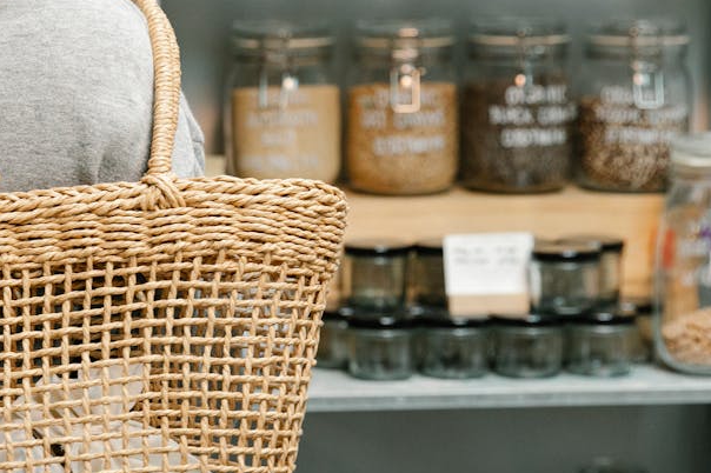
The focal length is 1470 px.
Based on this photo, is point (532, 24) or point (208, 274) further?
point (532, 24)

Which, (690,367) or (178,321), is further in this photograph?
(690,367)

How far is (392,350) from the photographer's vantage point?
159cm

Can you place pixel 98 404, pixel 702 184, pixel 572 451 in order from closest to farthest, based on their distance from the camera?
pixel 98 404 < pixel 702 184 < pixel 572 451

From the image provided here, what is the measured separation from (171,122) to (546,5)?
114 cm

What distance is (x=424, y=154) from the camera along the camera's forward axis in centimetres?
162

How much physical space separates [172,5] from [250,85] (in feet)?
0.79

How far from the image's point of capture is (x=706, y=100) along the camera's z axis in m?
1.89

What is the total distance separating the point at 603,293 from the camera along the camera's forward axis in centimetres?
164

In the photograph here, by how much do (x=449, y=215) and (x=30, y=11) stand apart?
905 millimetres

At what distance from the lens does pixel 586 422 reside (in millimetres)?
1934

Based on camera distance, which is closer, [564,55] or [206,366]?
[206,366]

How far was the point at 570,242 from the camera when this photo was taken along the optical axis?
1.64 meters

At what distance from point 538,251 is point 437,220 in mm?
118

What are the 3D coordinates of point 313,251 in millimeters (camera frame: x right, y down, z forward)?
(-23, 8, 811)

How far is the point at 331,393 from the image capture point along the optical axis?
1.52 m

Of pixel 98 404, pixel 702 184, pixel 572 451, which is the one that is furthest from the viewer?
pixel 572 451

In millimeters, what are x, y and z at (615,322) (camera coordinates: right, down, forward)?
(279, 93, 1608)

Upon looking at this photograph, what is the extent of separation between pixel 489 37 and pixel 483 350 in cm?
35

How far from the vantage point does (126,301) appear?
761mm

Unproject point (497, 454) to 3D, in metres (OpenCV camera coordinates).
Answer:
(0.18, 0.28, 1.93)

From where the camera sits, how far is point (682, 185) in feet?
5.30

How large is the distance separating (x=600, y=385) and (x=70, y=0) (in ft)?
3.01
